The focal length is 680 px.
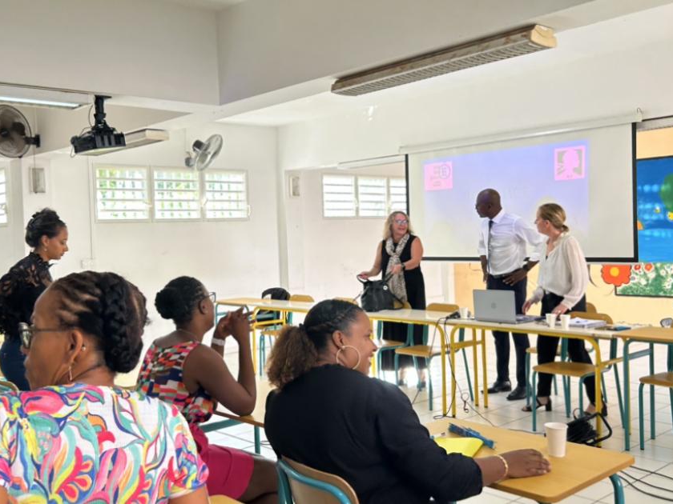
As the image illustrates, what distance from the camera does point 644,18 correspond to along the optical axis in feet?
17.0

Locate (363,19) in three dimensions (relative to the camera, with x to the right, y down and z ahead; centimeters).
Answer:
(15, -131, 385)

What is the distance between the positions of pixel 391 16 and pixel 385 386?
2423 millimetres

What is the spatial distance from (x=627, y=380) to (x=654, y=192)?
4256 mm

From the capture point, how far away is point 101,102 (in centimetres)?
440

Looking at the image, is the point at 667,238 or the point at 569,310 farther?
the point at 667,238

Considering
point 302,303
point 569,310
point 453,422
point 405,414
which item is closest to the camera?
point 405,414

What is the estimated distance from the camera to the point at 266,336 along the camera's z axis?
8.02 meters

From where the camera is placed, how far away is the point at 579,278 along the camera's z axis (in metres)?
5.06

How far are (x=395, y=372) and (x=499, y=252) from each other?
1425 millimetres

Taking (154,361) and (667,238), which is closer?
(154,361)

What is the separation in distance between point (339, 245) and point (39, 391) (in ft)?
28.8

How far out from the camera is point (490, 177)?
23.2 feet

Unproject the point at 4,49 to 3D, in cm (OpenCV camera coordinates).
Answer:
(-193, -118, 381)

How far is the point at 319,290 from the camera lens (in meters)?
9.59

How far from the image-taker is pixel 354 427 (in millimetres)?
1910

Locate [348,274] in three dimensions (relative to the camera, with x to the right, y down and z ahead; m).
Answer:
(0.18, 0.34, 10.00)

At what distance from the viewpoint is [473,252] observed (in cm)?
730

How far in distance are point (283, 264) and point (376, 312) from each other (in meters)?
3.68

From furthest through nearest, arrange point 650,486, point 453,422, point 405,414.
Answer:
point 650,486, point 453,422, point 405,414

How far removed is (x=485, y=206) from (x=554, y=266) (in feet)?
2.69

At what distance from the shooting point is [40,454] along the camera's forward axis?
3.46ft

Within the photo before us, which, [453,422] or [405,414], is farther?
[453,422]
